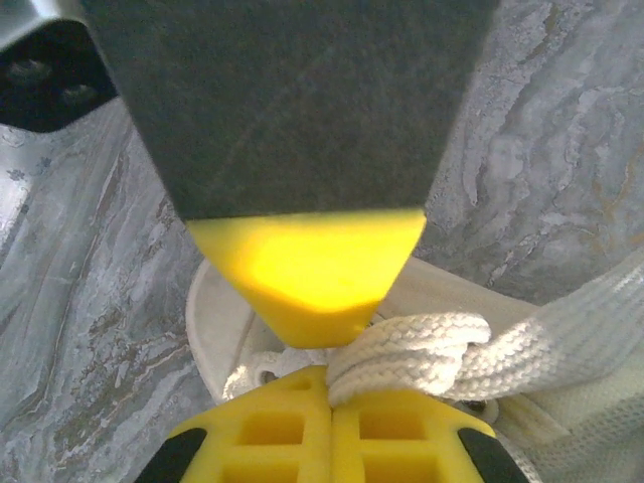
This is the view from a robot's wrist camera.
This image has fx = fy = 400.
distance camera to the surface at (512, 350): 3.4in
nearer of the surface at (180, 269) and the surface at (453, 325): the surface at (453, 325)
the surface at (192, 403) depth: 8.3in
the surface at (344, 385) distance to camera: 3.0in
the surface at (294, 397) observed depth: 2.9in
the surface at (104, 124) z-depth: 14.5in
